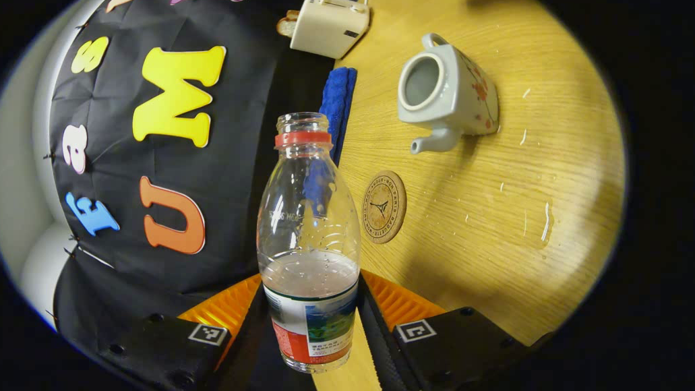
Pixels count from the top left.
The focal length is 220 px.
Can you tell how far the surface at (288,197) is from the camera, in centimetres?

9.2 centimetres

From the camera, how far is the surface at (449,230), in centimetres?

16.2 centimetres

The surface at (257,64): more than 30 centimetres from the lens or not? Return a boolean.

true

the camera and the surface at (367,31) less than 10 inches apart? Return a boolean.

false

